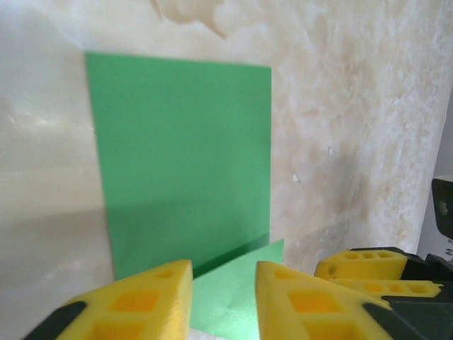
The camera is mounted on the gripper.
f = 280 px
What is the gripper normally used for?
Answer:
It is used for grasping and moving objects.
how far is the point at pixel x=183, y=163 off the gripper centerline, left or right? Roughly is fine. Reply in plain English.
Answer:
2 centimeters left, roughly.
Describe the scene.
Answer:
A flat green square lies on a glossy, cream-coloured marbled surface, with one corner turned over to show a lighter green side. Yellow gripper fingers reach in from the bottom of the view. More yellow and black parts are visible at the right.
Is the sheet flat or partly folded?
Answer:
Partly folded
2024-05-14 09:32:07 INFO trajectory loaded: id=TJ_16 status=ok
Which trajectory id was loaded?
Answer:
TJ_16
